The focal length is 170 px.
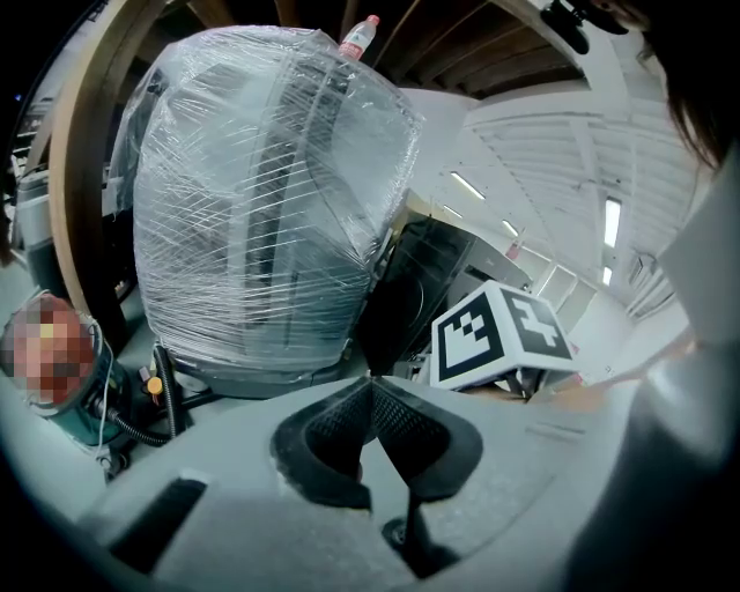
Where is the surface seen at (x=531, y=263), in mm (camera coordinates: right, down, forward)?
(5419, -942, 4606)

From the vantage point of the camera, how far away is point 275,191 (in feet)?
0.850

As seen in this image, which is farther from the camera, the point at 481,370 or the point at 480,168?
the point at 480,168

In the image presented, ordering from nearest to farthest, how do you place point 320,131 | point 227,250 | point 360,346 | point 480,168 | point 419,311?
point 320,131
point 227,250
point 419,311
point 360,346
point 480,168

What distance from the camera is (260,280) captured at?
0.328 m

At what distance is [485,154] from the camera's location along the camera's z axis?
7.390ft

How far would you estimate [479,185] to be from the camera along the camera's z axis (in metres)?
3.483

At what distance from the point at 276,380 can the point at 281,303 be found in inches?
12.98

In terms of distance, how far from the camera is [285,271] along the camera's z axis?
1.119 feet

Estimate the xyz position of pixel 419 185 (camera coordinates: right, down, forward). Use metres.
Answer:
(0.531, -1.138, 1.682)

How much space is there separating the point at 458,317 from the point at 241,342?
0.490 m

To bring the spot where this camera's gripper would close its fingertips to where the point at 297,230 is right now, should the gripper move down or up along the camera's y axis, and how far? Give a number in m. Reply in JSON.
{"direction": "up", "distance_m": 0.169}

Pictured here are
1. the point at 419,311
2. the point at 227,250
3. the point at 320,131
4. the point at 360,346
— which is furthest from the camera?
the point at 360,346

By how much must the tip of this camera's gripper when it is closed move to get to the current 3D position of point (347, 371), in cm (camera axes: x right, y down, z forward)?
(-13.0, 38.7, 78.9)

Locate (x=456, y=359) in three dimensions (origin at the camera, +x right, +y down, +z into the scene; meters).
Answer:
(0.057, 0.045, 0.104)

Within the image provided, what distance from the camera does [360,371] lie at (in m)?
0.927

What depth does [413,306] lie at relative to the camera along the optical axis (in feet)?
2.371

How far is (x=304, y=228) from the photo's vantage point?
0.315m

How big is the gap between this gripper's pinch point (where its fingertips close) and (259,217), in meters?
0.319

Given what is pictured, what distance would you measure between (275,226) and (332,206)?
4.50 inches

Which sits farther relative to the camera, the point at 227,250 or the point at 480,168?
the point at 480,168

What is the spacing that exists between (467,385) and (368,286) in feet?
1.419

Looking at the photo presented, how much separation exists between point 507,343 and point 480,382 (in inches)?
1.05

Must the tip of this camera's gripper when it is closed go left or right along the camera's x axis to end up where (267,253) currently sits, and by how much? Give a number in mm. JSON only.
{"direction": "left", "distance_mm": 206}

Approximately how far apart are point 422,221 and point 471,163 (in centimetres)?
353.2

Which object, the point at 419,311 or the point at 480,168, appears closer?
the point at 419,311

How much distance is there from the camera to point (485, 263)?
538 millimetres
